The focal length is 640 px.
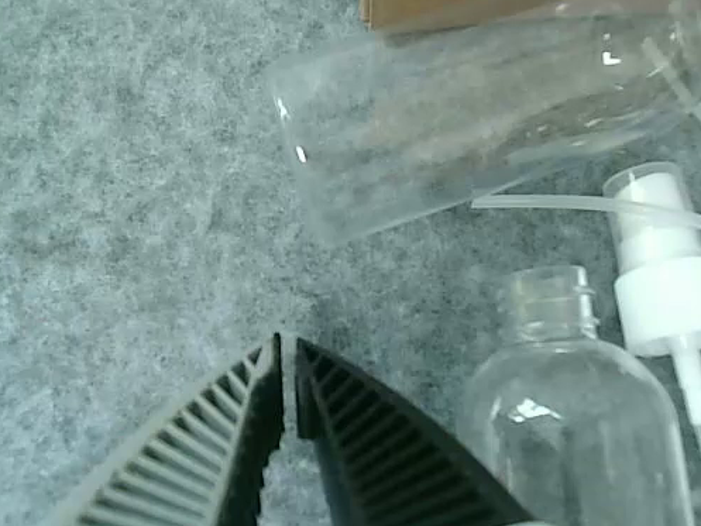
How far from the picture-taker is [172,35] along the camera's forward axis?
0.20 m

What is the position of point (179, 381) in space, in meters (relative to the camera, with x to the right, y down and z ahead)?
(-0.049, 0.034, 0.181)

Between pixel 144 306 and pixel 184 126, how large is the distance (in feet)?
0.19

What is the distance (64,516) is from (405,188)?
0.12 m

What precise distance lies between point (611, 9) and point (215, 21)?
0.12 metres

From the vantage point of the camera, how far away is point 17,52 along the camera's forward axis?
206 mm

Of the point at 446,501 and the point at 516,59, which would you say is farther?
the point at 516,59

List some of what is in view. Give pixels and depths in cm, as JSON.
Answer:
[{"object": "uncapped bottle", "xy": [593, 409], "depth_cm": 14.4}]

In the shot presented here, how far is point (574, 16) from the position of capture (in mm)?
170

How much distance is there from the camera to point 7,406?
0.603 ft

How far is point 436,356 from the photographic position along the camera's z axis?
6.98 inches

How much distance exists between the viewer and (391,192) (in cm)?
17.5

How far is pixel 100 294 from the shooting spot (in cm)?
18.9

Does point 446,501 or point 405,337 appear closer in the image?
point 446,501

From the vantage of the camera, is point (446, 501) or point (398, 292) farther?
point (398, 292)

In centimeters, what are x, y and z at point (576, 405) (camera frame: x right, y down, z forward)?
(5.2, 3.3, 14.5)

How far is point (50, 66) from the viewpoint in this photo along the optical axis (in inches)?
8.06

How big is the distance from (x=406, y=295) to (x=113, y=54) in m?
0.12
